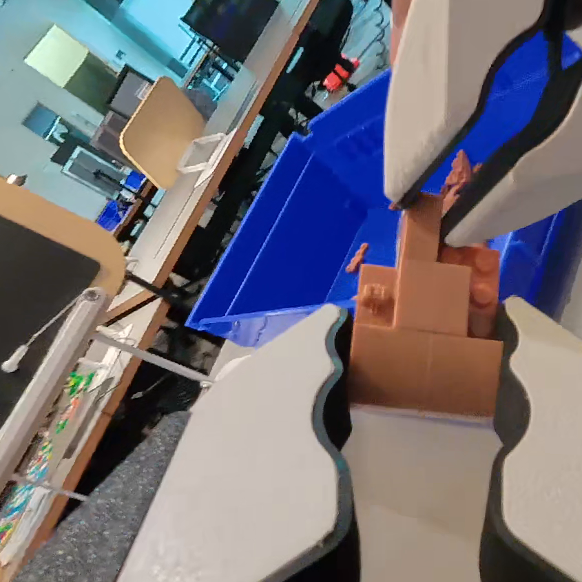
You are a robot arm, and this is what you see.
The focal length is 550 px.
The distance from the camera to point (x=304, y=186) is 55 centimetres.
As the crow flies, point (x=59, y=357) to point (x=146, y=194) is 377 centimetres.
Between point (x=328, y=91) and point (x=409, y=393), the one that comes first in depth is point (x=409, y=393).
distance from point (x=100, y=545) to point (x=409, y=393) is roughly 6 centimetres
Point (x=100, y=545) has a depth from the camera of 8 centimetres.
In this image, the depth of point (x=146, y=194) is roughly 420 centimetres.
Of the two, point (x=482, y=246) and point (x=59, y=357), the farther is point (x=59, y=357).
